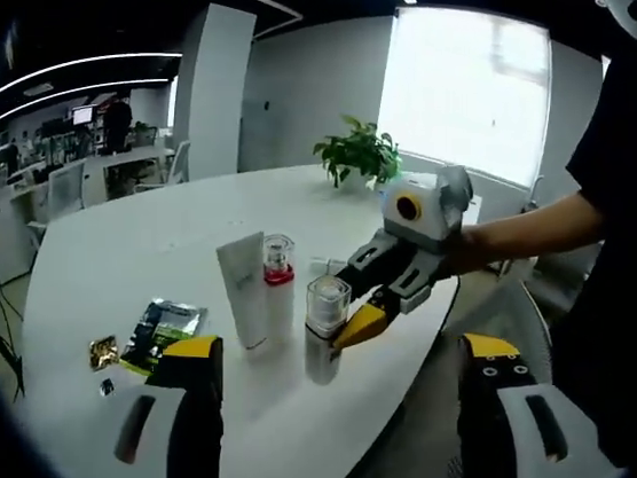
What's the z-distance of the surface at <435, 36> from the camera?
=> Close to 1.640m.
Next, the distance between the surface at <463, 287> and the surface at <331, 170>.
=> About 1.531m.
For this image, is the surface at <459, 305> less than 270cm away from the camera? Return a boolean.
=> True
